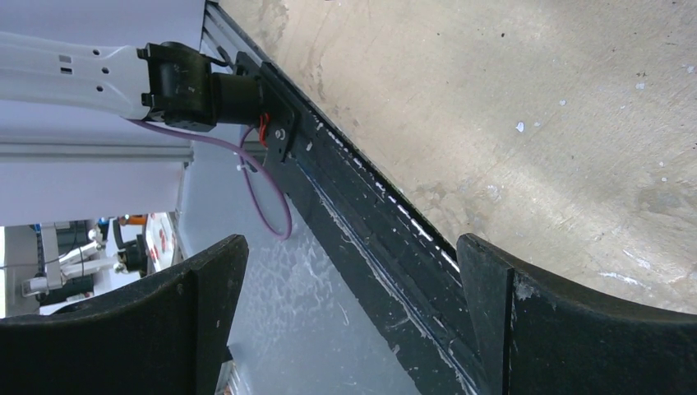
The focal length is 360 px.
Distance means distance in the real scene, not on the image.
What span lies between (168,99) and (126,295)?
1.129 ft

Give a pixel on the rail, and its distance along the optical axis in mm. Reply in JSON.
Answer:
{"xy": [362, 223], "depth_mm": 340}

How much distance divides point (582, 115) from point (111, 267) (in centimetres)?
179.9

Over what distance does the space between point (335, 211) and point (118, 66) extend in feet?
0.844

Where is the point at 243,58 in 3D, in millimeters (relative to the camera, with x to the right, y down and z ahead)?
(-161, -207, 512)

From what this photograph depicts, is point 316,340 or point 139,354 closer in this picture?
point 139,354

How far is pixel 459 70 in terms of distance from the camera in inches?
9.81

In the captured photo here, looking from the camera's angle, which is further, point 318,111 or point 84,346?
point 318,111

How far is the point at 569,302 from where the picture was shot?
76 millimetres

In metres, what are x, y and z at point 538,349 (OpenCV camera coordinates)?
(0.044, 0.035, 0.084)

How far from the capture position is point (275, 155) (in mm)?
452

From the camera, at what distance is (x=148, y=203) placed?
3.291ft

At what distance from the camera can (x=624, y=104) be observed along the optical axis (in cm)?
17.7

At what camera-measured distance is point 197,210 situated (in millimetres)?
762

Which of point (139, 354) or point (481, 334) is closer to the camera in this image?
point (139, 354)

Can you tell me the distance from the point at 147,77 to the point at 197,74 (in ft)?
0.168

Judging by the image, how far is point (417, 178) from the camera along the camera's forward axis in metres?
0.288

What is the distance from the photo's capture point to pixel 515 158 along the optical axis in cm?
22.3
